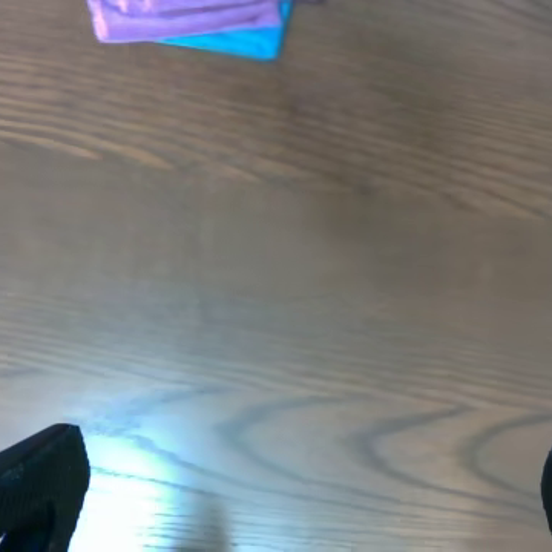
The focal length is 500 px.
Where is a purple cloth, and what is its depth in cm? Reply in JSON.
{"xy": [183, 23], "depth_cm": 40.2}
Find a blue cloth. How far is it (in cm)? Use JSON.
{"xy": [258, 43], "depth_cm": 43.3}
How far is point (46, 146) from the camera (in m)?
0.419
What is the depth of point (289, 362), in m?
0.425
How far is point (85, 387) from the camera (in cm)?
40.3
